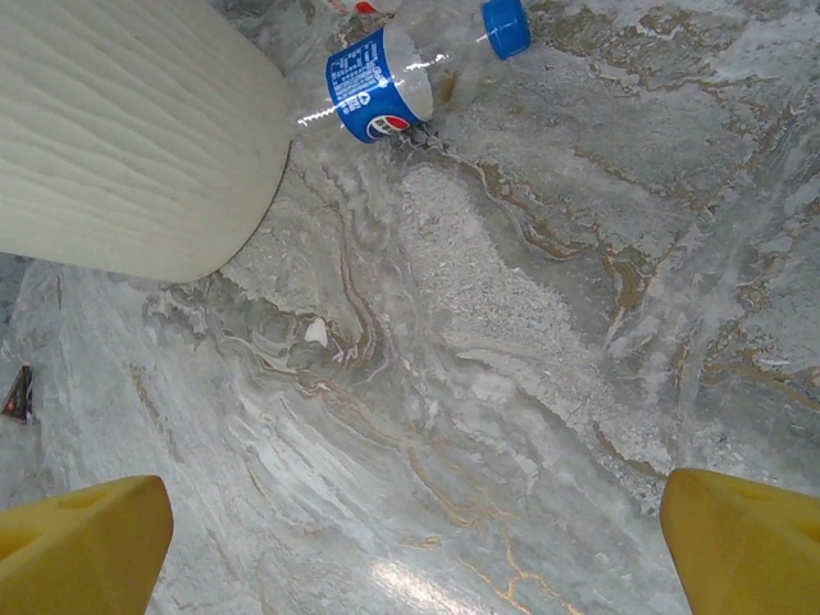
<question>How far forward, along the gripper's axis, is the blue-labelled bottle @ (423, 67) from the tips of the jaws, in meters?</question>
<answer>0.248 m</answer>
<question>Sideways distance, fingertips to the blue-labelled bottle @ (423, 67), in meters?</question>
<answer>right 0.007 m</answer>
